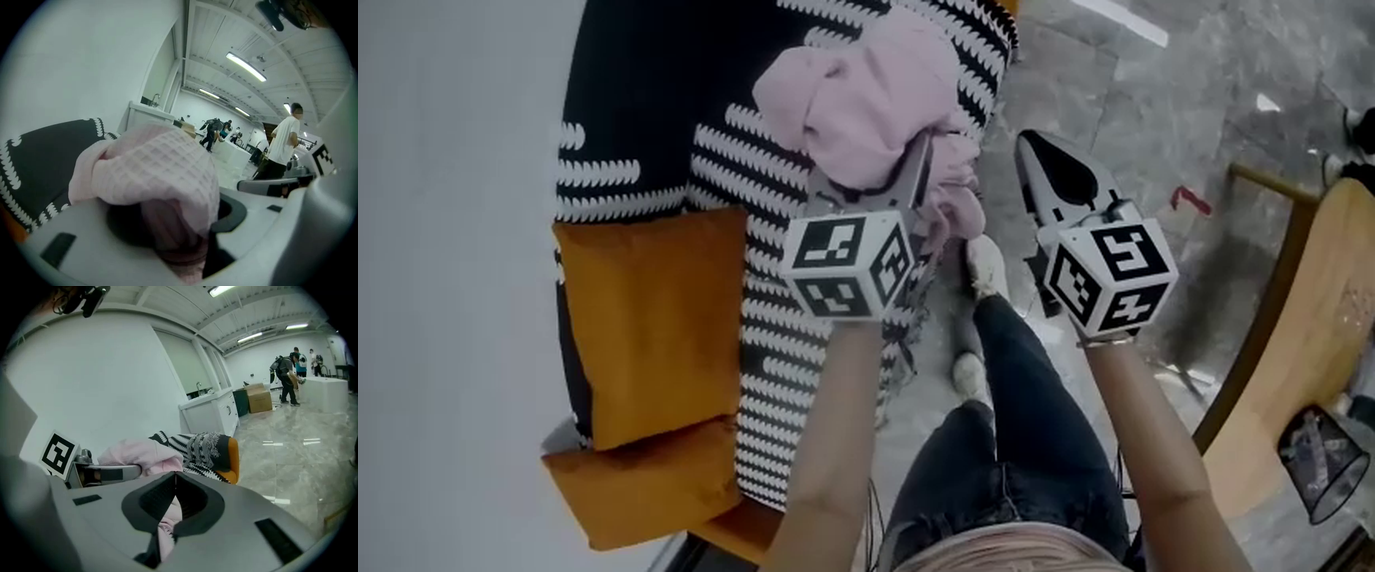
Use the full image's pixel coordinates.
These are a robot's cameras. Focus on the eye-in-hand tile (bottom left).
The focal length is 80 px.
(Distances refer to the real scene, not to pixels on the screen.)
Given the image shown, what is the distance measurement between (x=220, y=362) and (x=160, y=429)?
423.2 centimetres

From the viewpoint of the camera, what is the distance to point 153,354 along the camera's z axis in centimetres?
85.8

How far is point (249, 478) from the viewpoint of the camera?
57.0cm

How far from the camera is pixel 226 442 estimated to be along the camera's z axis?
0.406 m

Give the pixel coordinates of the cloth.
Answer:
(140, 454)

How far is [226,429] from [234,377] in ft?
15.136

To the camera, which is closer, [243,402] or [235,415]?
[235,415]

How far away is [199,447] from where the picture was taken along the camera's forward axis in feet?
1.672

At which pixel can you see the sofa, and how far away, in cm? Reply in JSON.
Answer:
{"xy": [234, 454], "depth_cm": 39.3}

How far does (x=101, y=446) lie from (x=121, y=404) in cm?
37.7

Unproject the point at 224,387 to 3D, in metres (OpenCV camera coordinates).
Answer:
(1.797, -1.642, 2.822)

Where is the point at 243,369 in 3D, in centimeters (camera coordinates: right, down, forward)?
(338.9, -309.8, 311.2)

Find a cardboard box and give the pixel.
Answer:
[260, 397]

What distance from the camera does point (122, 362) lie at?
24.74 inches

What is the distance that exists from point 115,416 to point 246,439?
5.389ft

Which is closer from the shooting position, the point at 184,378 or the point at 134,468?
the point at 134,468

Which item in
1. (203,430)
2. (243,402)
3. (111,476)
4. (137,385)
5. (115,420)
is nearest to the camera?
(111,476)

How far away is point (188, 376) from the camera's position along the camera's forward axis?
1.496 metres

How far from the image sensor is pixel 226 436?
0.436 m

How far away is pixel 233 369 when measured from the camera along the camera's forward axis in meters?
3.438
